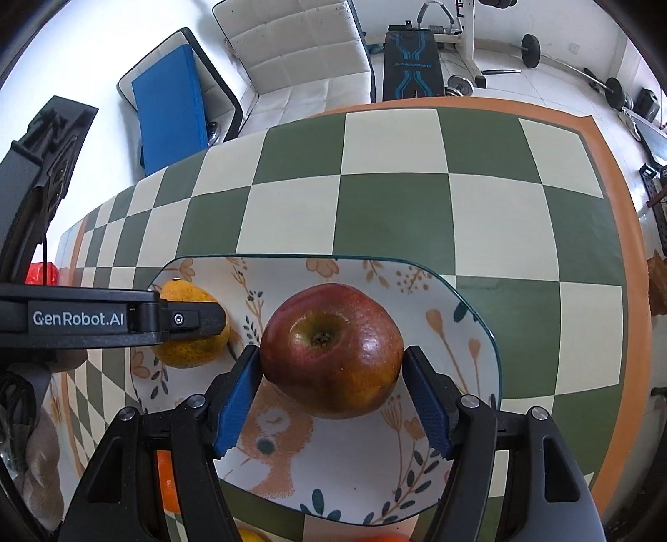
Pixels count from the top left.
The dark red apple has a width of 2.3 in.
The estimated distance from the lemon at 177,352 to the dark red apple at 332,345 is 3.7 in.
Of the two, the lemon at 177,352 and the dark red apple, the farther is the lemon.
